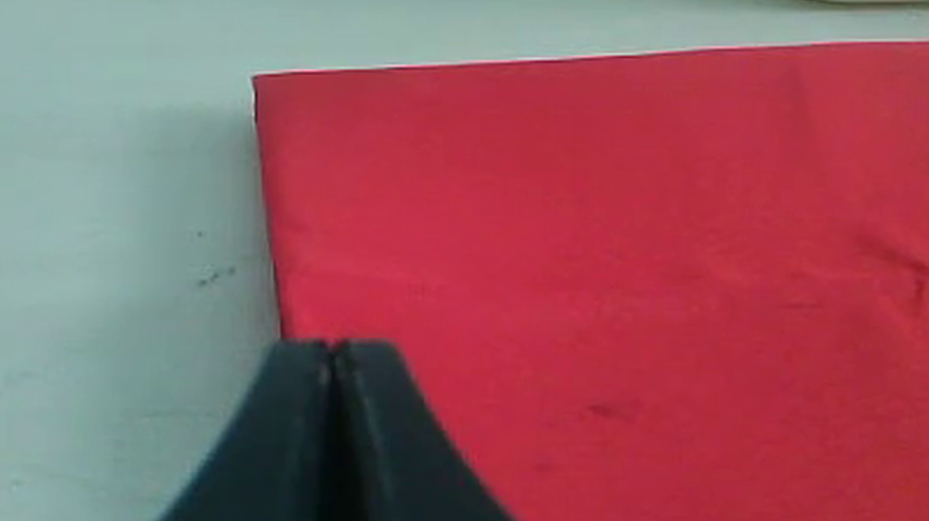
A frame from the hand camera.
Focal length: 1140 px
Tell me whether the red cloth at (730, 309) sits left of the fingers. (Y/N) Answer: N
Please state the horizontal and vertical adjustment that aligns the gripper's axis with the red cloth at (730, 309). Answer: 119mm to the right / 102mm down
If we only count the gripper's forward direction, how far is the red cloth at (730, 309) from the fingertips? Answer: 201mm
